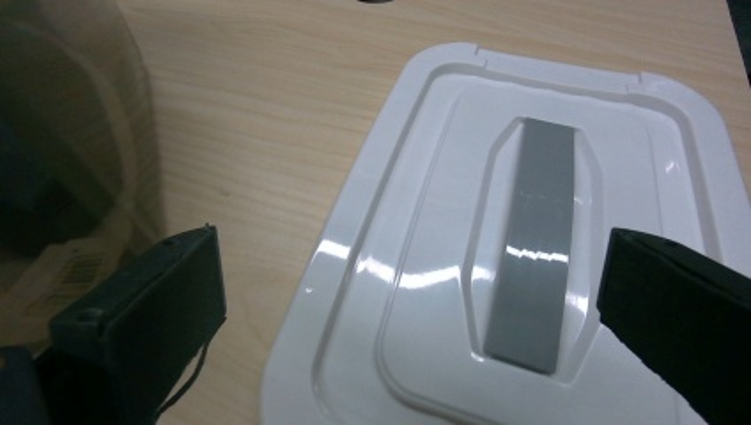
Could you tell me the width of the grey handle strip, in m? 0.025 m
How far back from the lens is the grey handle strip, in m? 0.138 m
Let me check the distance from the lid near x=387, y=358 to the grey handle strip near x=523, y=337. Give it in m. 0.049 m
